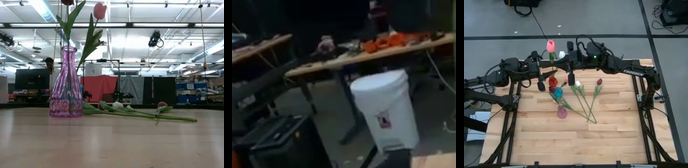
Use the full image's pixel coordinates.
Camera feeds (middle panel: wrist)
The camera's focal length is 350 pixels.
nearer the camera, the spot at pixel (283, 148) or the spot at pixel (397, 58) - The spot at pixel (283, 148).
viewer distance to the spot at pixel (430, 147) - 2.6 m.
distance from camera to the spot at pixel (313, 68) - 3.1 m.
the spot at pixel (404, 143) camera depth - 2.7 m.
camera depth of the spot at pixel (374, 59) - 3.0 m.
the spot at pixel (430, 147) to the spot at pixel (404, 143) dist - 0.2 m.
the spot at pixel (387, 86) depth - 2.5 m.
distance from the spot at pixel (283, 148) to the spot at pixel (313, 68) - 1.0 m.
